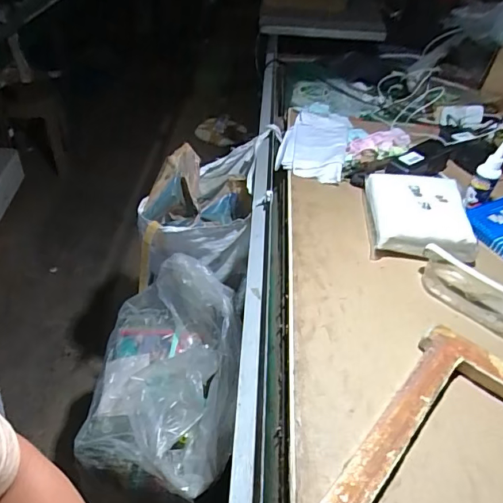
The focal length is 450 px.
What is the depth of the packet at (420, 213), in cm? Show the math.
Edges: (368, 226), (471, 226)
True span ~ 19.5 cm
Apparent span = 471 - 368 = 103 px
Depth = focal length * true span / apparent span = 450 * 19.5 / 103 = 85.2 cm
